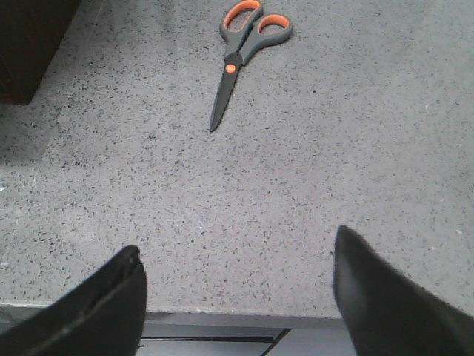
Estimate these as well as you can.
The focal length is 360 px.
The in-plane displacement between the gripper axis and the scissors amounts to 0.007 m to the right and 0.062 m up.
